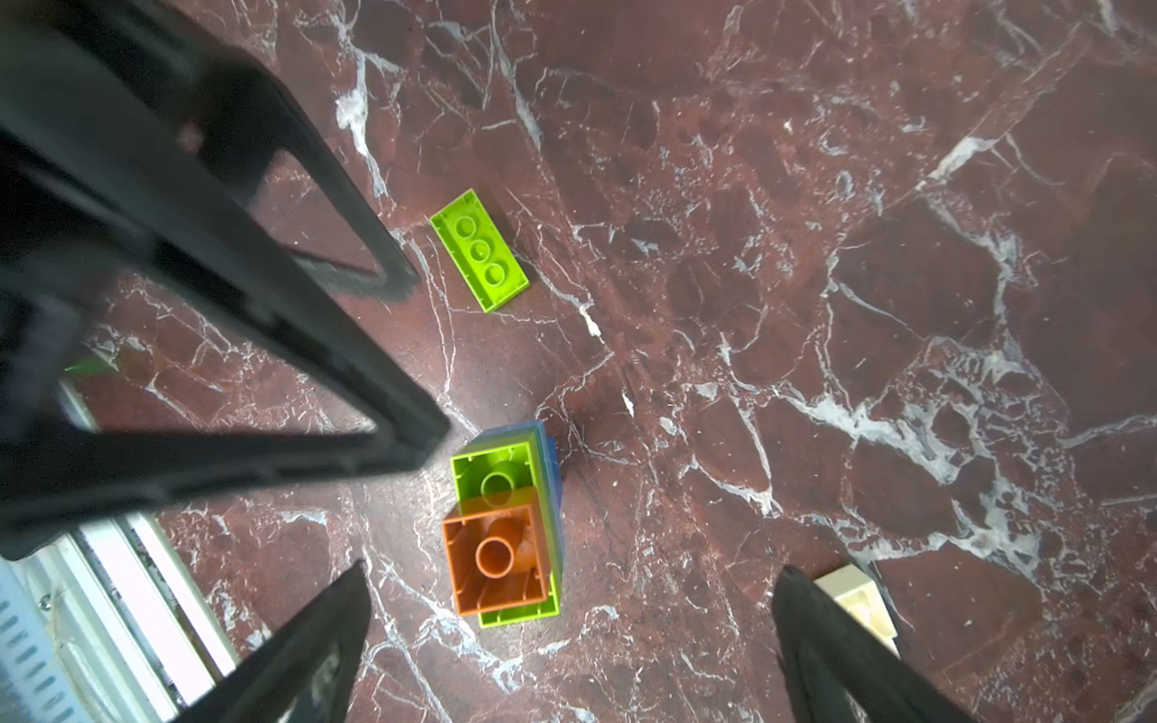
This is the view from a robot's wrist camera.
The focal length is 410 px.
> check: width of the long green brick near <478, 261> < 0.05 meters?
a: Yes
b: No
a
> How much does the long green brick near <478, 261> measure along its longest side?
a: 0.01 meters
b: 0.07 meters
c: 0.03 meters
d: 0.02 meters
b
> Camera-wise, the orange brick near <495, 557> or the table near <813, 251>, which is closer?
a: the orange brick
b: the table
a
